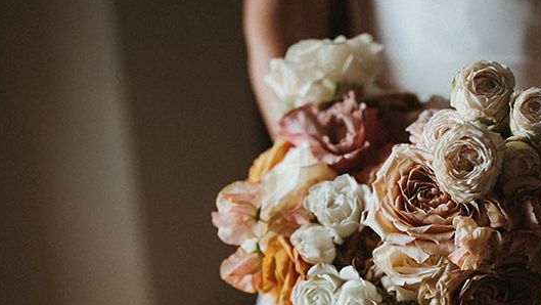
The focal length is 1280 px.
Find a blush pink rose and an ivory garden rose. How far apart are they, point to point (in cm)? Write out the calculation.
Blush pink rose: at (334, 131), depth ≈ 86.7 cm
Ivory garden rose: at (324, 70), depth ≈ 90.0 cm
Offset in the image plane ≈ 4.8 cm
Depth offset = 90.0 − 86.7 = 3.3 cm
Distance = √(offset in the image plane² + depth offset²) = √(4.8² + 3.3²) = 5.8 cm
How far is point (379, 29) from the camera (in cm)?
109.3
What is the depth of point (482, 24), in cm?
103.7
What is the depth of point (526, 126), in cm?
75.9
